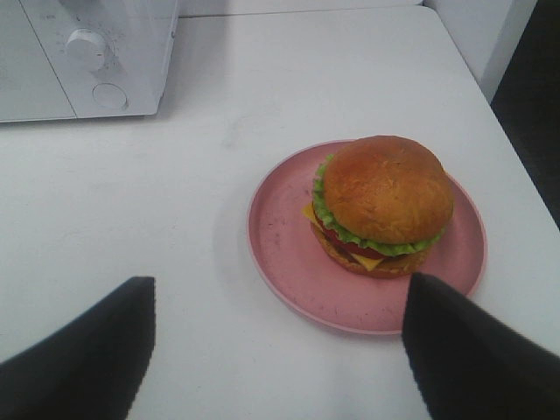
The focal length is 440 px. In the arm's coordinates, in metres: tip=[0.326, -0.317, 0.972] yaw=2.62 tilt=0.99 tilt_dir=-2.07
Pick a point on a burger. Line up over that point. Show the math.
Burger: at (384, 204)
Going straight down, the gripper lands: below the image
Error right in the image: about 0.078 m
Error up in the image: about 0.138 m
Image right, in the arm's axes = (cos(yaw), sin(yaw)) = (cos(2.62), sin(2.62)) = (-0.867, 0.498)
Image up, in the arm's axes = (-sin(yaw), cos(yaw)) = (-0.498, -0.867)
Move = error right * image right + error up * image up = 0.078 * (-0.867, 0.498) + 0.138 * (-0.498, -0.867) = (-0.136, -0.081) m
Goal = tip + move = (0.326, -0.317) + (-0.136, -0.081) = (0.190, -0.398) m
Length of the move = sqrt((-0.136)^2 + (-0.081)^2) = 0.158 m
Lined up before moving (within 0.02 m)? 0.158 >= 0.02, so no
